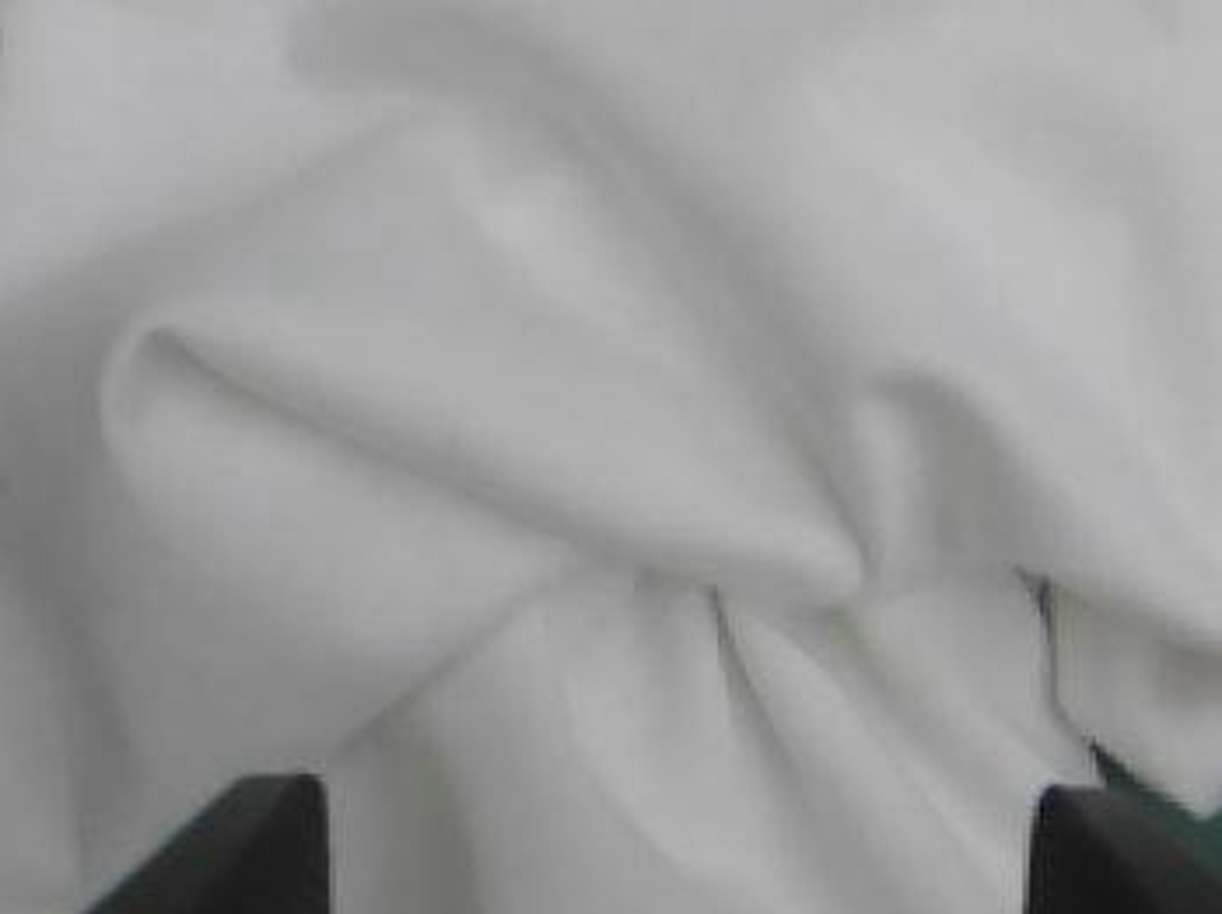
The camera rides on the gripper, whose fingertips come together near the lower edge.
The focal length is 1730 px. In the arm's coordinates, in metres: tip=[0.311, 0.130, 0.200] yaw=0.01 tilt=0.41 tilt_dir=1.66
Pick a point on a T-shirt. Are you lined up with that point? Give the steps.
T-shirt: at (593, 323)
Spot straight below the gripper: (691, 724)
Error right in the image ~ -0.013 m
Error up in the image ~ 0.052 m
Image right, in the arm's axes = (cos(yaw), sin(yaw)) = (cos(0.01), sin(0.01)) = (1.000, 0.010)
Image up, in the arm's axes = (-sin(yaw), cos(yaw)) = (-0.010, 1.000)
Move = error right * image right + error up * image up = -0.013 * (1.000, 0.010) + 0.052 * (-0.010, 1.000) = (-0.014, 0.052) m
New position = tip + move = (0.311, 0.130) + (-0.014, 0.052) = (0.297, 0.182) m
Length of the move = sqrt((-0.014)**2 + 0.052**2) = 0.054 m
Lined up (within 0.02 m)? 0.054 >= 0.02, so no
